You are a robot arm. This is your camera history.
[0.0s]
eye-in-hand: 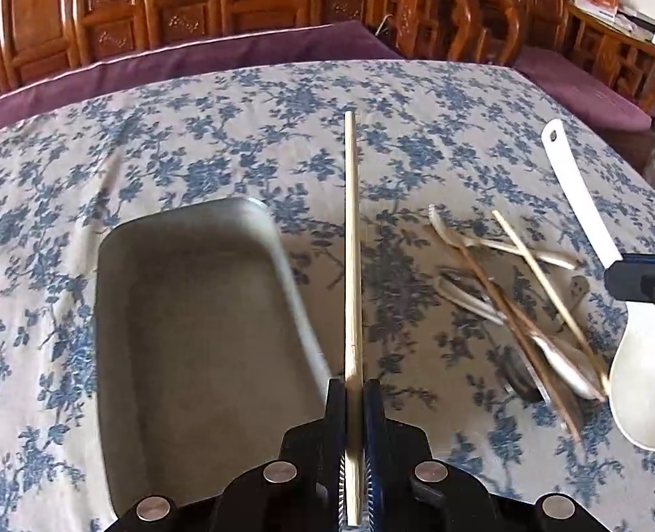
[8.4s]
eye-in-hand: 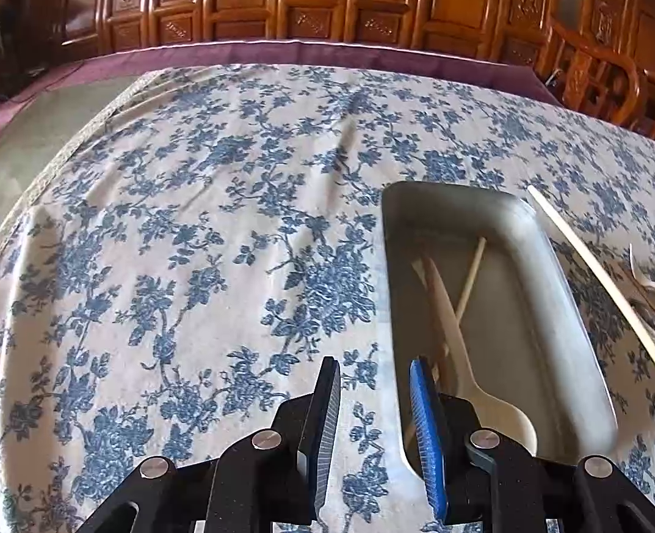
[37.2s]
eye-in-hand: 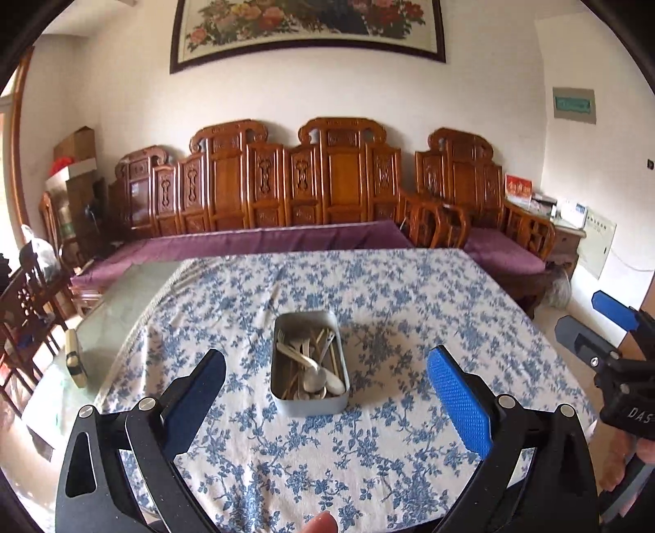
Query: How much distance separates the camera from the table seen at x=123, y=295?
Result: 25.3 in
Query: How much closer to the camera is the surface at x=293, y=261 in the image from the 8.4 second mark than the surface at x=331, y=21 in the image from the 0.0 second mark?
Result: 32.4 in
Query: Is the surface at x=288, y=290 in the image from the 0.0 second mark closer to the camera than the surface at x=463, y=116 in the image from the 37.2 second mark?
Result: yes
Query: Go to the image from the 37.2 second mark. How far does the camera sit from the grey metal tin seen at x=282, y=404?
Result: 13.3 in
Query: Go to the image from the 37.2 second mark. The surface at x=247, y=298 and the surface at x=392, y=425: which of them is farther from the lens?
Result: the surface at x=247, y=298
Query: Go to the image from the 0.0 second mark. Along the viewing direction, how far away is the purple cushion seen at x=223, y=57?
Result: 35.2 in
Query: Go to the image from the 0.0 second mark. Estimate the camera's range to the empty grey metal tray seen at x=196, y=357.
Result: 10.1 in
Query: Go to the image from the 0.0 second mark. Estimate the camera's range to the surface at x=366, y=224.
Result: 13.7 in
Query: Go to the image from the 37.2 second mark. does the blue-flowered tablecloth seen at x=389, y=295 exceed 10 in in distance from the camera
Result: yes
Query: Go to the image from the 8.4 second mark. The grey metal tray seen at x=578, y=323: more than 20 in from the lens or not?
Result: no
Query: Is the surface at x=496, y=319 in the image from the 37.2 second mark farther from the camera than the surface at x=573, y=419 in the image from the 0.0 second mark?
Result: yes
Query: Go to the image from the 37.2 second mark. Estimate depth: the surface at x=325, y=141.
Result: 51.8 in
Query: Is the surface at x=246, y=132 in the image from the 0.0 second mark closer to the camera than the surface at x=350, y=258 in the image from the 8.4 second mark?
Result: no
